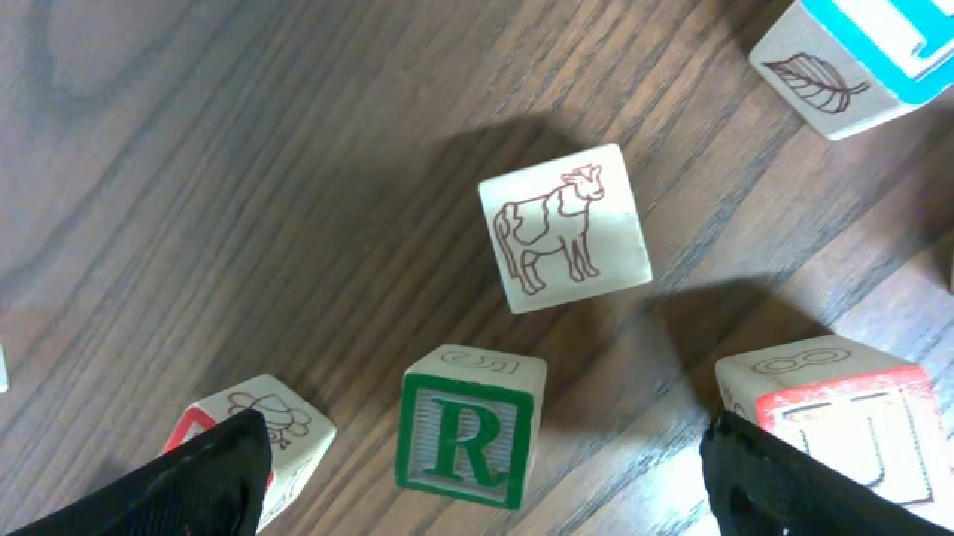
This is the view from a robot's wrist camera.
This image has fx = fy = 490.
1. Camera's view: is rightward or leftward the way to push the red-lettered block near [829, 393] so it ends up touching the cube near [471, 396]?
Leftward
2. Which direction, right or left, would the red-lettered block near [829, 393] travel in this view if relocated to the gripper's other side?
Left
